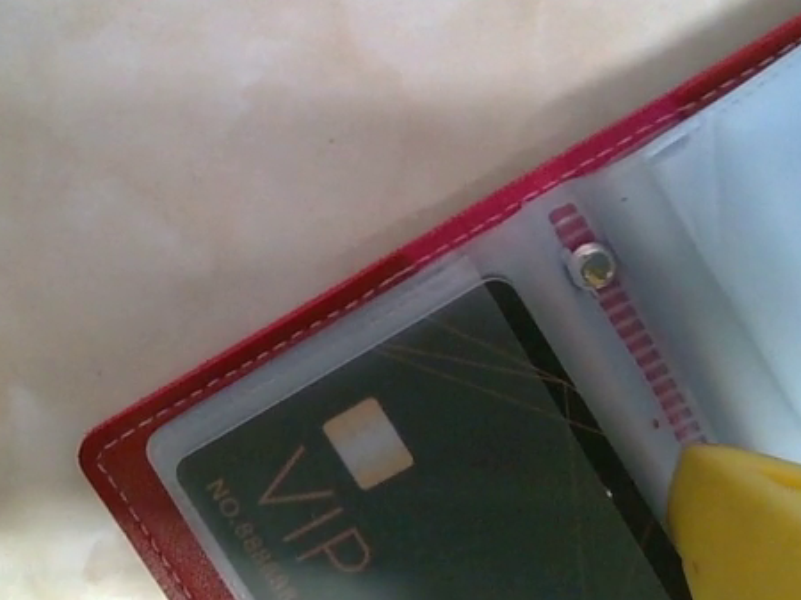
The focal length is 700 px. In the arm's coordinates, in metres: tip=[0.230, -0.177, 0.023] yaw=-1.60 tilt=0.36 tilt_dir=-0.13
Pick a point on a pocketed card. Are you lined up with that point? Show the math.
Pocketed card: at (435, 492)
Where the gripper would land: (319, 467)
Gap right in the picture ≈ 0.016 m
Gap up in the picture ≈ -0.003 m
Picture right, in the arm's axes = (cos(yaw), sin(yaw)) = (cos(-1.60), sin(-1.60)) = (-0.029, -1.000)
Picture up, in the arm's axes = (-sin(yaw), cos(yaw)) = (1.000, -0.029)
Move = gap right × picture right + gap up × picture up = 0.016 × (-0.029, -1.000) + (-0.003) × (1.000, -0.029) = (-0.003, -0.016) m
Goal = tip + move = (0.230, -0.177) + (-0.003, -0.016) = (0.227, -0.193) m
Distance to move = √((-0.003)² + (-0.016)²) = 0.016 m
Lined up (within 0.02 m)? 0.016 < 0.02, so yes
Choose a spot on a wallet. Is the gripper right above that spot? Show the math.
Wallet: at (435, 456)
Where the gripper would land: (319, 467)
Gap right in the picture ≈ 0.016 m
Gap up in the picture ≈ 0.001 m
Picture right, in the arm's axes = (cos(yaw), sin(yaw)) = (cos(-1.60), sin(-1.60)) = (-0.029, -1.000)
Picture up, in the arm's axes = (-sin(yaw), cos(yaw)) = (1.000, -0.029)
Move = gap right × picture right + gap up × picture up = 0.016 × (-0.029, -1.000) + 0.001 × (1.000, -0.029) = (0.001, -0.016) m
Goal = tip + move = (0.230, -0.177) + (0.001, -0.016) = (0.231, -0.193) m
Distance to move = √(0.001² + (-0.016)²) = 0.016 m
Lined up (within 0.02 m)? 0.016 < 0.02, so yes
